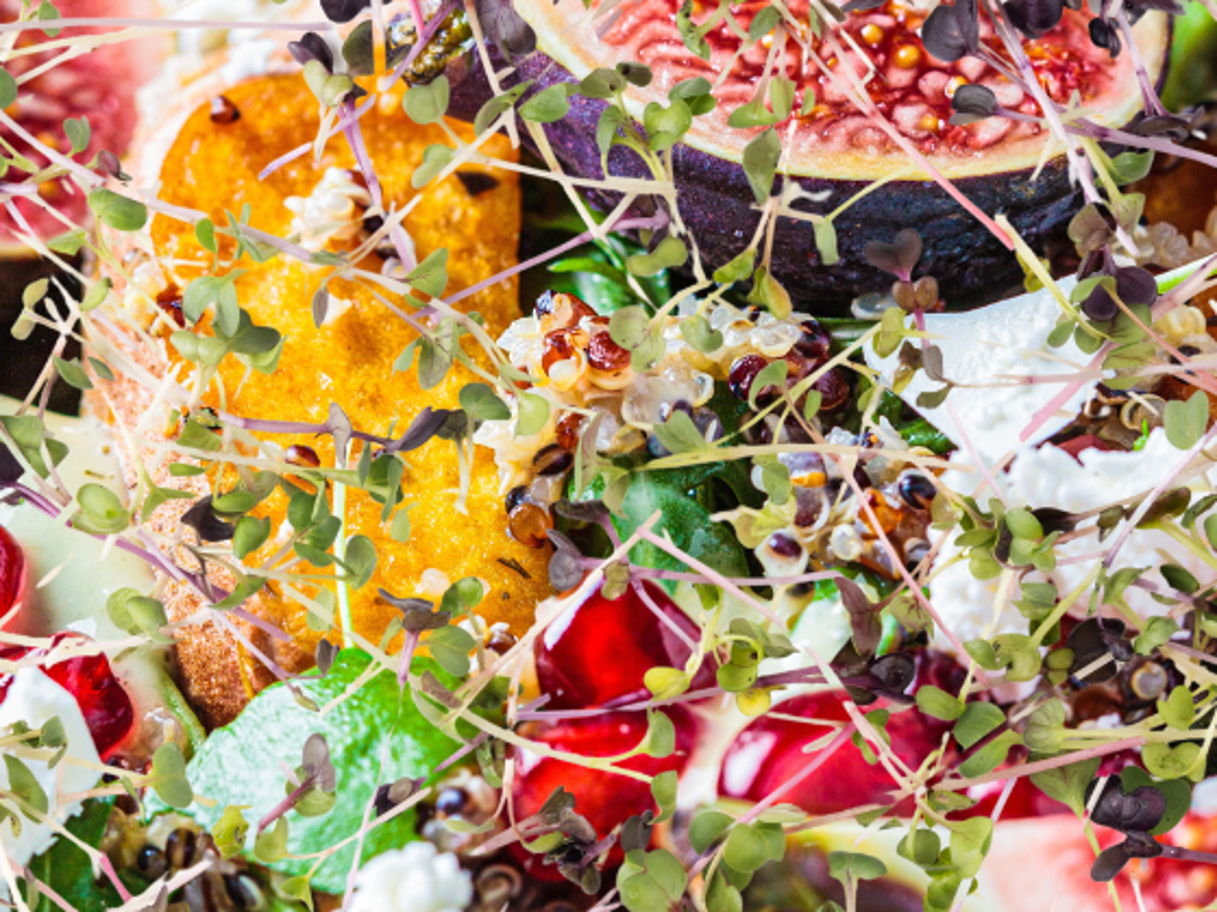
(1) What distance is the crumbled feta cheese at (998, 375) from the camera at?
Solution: 8.9 cm, roughly.
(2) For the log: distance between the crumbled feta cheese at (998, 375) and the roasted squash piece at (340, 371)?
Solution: 3.9 cm
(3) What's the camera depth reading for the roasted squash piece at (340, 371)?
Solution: It's roughly 9.7 cm from the lens.
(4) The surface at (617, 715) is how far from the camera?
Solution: Its depth is about 9.1 cm.
